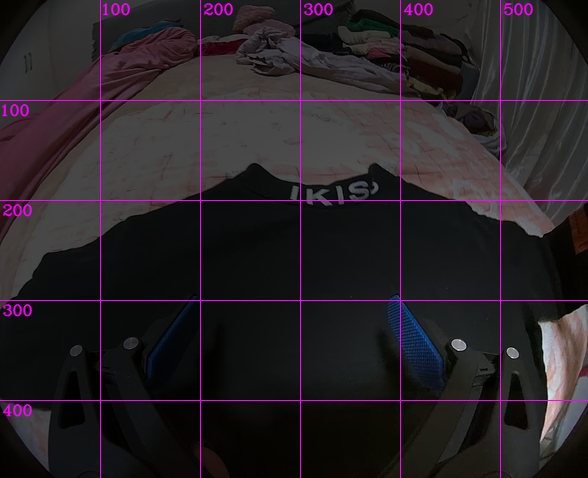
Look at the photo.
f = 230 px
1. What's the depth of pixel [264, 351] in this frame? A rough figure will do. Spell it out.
one hundred fourteen millimetres
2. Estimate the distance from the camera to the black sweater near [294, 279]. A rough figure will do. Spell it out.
one hundred forty-seven millimetres
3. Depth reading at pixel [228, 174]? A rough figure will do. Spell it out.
two hundred twenty-seven millimetres
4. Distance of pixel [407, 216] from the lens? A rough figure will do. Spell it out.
one hundred ninety-three millimetres
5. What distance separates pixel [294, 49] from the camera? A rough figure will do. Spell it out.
six hundred thirteen millimetres
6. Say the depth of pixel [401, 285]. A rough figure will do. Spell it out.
one hundred fifty-one millimetres
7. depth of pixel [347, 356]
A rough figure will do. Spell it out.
one hundred thirteen millimetres
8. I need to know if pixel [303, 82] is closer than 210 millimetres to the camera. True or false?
false
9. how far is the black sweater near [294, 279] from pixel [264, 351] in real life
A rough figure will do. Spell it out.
fifty-one millimetres
